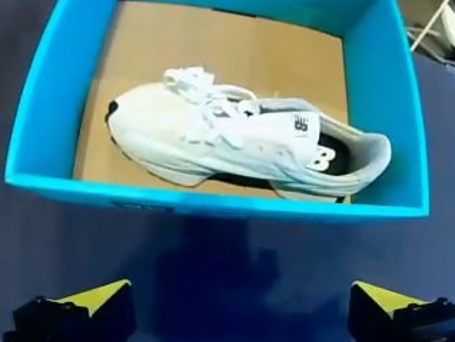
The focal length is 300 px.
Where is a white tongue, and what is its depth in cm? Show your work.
Location: (298, 129)
Edges: (256, 138), (318, 138)
Apparent size = 318 - 256 = 62 px
Real size: about 5.3 cm
Distance from the camera = focal length * real size / apparent size = 300 * 5.3 / 62 = 25.6 cm
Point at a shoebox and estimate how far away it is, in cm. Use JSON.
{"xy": [282, 22], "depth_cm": 41.2}
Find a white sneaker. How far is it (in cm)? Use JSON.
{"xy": [192, 129], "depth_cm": 27.1}
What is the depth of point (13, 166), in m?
0.177
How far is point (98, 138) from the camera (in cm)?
32.7
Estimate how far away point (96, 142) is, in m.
0.326
